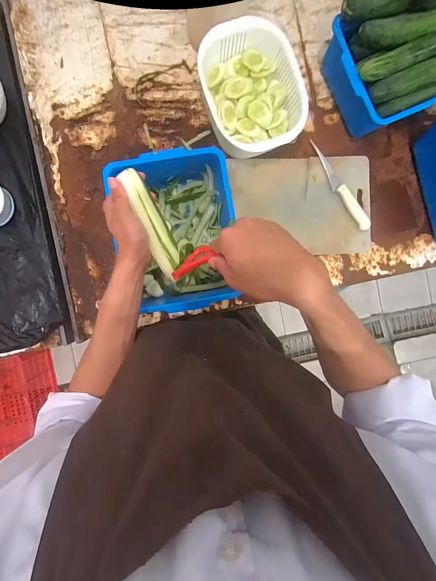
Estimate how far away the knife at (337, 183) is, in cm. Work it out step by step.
Edge pixels: (310, 142), (370, 227)
True size across the line of sight ≈ 24.2 cm
Size in the image = √((370 - 310)² + (227 - 142)²) = 104 px
Focal length ≈ 260 px
Depth = focal length × true size / size in the image = 260 × 24.2 / 104 = 60.5 cm
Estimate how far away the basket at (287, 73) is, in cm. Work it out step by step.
Edge pixels: (230, 20), (273, 149)
True size across the line of sight ≈ 29.5 cm
Size in the image = √((273 - 230)² + (149 - 20)²) = 136 px
Depth = focal length × true size / size in the image = 260 × 29.5 / 136 = 56.4 cm
